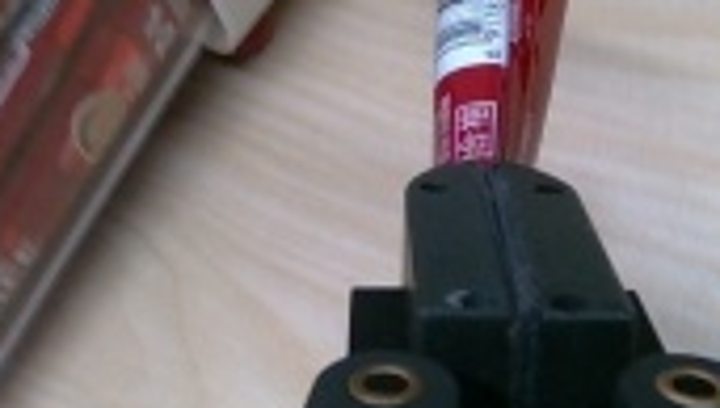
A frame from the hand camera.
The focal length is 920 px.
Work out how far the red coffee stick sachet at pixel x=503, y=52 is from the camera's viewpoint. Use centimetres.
12.6 cm
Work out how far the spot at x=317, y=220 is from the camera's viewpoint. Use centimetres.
19.1 cm
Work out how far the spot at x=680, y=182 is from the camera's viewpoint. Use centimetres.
17.5 cm
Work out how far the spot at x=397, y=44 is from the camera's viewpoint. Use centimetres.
21.1 cm
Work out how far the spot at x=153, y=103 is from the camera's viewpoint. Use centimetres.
18.7 cm
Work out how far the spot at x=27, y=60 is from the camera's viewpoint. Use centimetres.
15.8 cm
